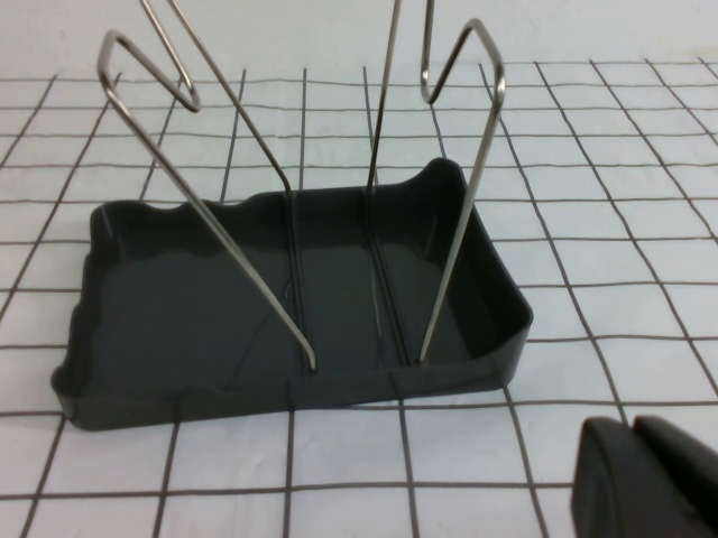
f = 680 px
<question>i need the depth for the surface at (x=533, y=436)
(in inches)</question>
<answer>I'd estimate 11.7 inches.</answer>
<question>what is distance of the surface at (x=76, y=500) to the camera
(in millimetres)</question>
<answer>267 millimetres.</answer>
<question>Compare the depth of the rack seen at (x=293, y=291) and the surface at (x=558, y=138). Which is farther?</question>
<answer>The surface at (x=558, y=138) is more distant.</answer>
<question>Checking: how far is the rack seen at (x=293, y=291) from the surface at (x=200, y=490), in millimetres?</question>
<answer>Around 123 millimetres.</answer>
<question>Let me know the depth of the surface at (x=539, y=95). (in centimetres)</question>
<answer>Around 54.0 centimetres.</answer>
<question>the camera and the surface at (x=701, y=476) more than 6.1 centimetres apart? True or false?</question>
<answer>True.</answer>
